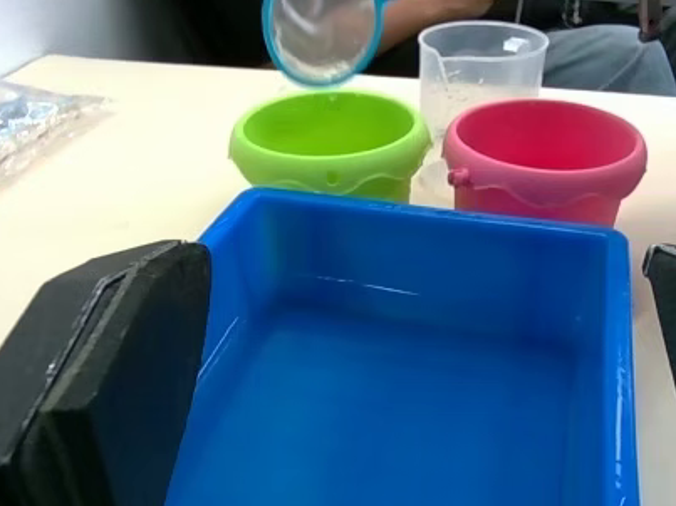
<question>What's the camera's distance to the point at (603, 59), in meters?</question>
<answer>Approximately 0.994 m.</answer>
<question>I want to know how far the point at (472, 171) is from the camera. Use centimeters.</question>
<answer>Looks like 34.8 cm.</answer>
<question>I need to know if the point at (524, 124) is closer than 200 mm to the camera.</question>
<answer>No</answer>
